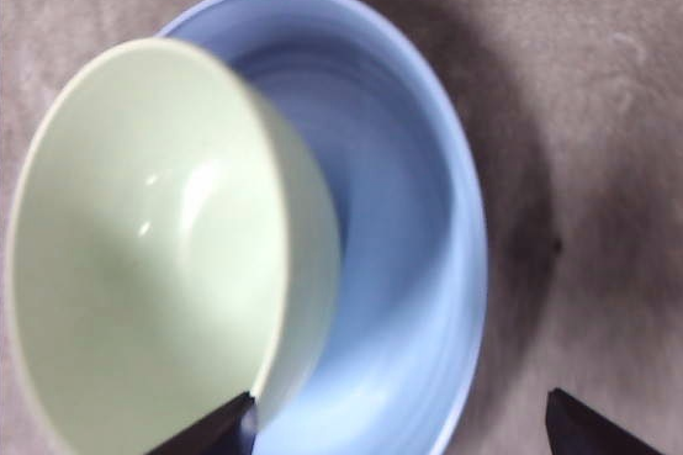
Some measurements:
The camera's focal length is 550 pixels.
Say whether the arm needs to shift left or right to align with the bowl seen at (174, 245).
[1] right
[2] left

[2]

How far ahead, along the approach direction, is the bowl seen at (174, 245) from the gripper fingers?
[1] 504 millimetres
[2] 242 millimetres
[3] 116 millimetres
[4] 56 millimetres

[3]

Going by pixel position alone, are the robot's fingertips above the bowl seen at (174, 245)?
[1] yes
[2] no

[2]

